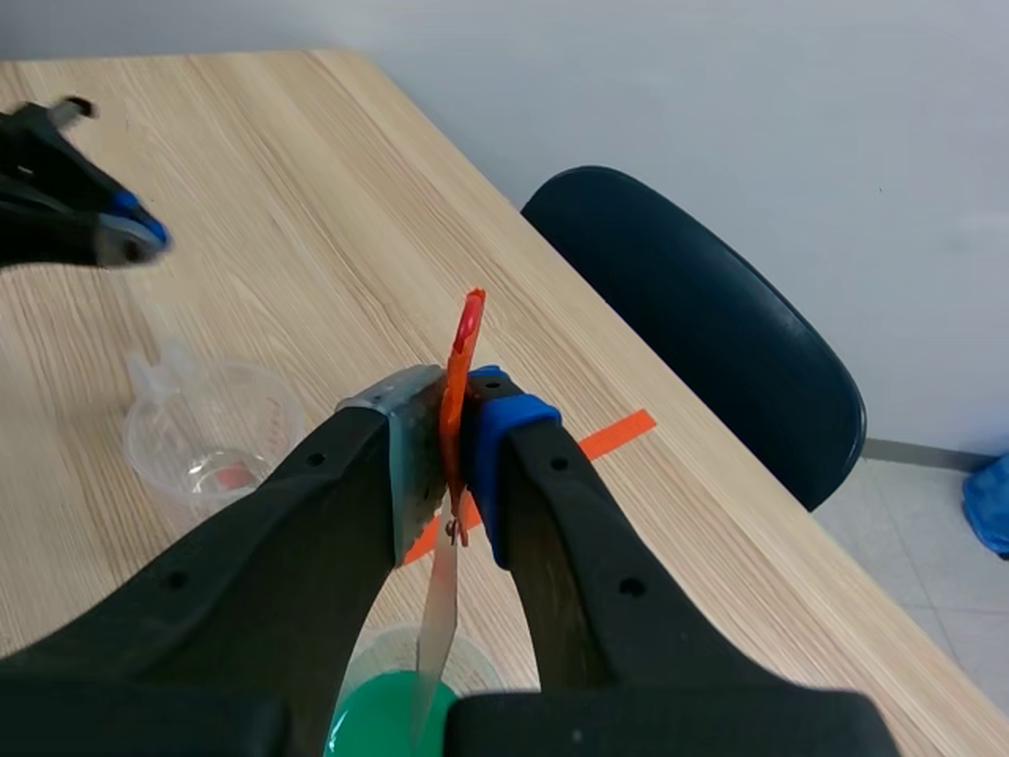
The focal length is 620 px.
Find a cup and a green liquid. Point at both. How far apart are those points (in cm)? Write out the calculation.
Cup: at (208, 429), depth ≈ 41.7 cm
Green liquid: at (369, 724), depth ≈ 32.4 cm
Gap across the image ≈ 19.8 cm
Depth gap = 41.7 − 32.4 = 9.3 cm
Straight-line distance = √(gap across the image² + depth gap²) = √(19.8² + 9.3²) = 21.9 cm
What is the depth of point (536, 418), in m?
0.104
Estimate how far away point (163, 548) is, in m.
0.377
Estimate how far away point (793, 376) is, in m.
0.572
